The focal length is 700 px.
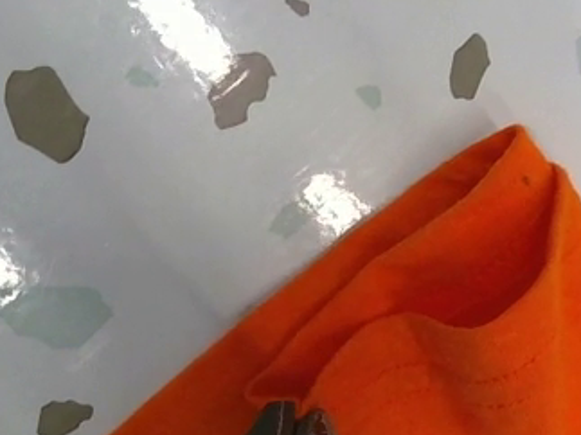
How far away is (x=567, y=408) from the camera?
0.159m

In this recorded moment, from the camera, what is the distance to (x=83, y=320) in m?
0.151

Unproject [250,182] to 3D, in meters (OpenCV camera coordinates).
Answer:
(-0.008, -0.007, 0.153)

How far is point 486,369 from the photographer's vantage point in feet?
0.485

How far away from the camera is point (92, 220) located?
0.150 meters

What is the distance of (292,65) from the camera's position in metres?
0.152

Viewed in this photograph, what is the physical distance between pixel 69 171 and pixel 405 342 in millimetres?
80

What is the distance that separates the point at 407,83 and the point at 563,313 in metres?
0.063

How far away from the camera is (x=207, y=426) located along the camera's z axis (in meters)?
0.153

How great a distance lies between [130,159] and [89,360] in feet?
0.145

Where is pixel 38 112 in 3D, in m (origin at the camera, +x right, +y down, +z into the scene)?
(-0.050, -0.021, 0.147)

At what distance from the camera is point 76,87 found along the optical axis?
147 mm

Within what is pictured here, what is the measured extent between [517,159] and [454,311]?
3.6 cm

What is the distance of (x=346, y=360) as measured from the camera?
15.1 centimetres

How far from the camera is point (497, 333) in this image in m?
0.146

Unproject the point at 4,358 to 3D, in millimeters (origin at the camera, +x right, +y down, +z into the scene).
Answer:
(-61, 30, 150)

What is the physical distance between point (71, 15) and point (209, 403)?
3.33 inches

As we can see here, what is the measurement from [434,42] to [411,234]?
0.042 m
